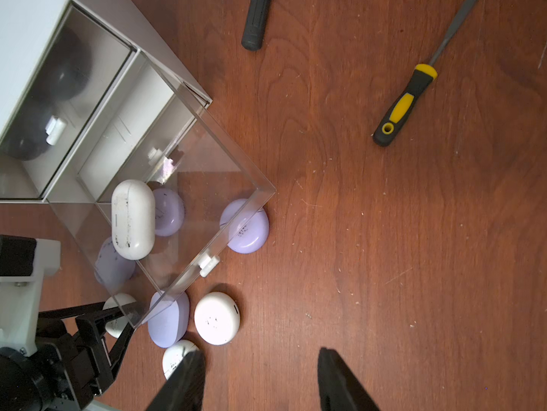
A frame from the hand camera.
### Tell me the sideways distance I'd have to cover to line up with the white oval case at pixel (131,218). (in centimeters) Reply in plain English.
With respect to the gripper tips, the lateral displacement of the white oval case at pixel (131,218) is 11.3 centimeters to the left.

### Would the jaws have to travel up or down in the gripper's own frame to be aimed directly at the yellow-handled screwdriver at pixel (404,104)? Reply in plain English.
In gripper coordinates, pointing straight at the yellow-handled screwdriver at pixel (404,104) requires the gripper to move up.

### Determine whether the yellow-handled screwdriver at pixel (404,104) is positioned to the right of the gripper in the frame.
Yes.

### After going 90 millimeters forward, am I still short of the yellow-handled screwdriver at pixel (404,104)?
Yes.

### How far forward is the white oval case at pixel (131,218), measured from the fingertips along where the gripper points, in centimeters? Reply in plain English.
Ignoring sideways offset, the white oval case at pixel (131,218) is ahead of the fingertips along the approach axis by 13.1 centimeters.

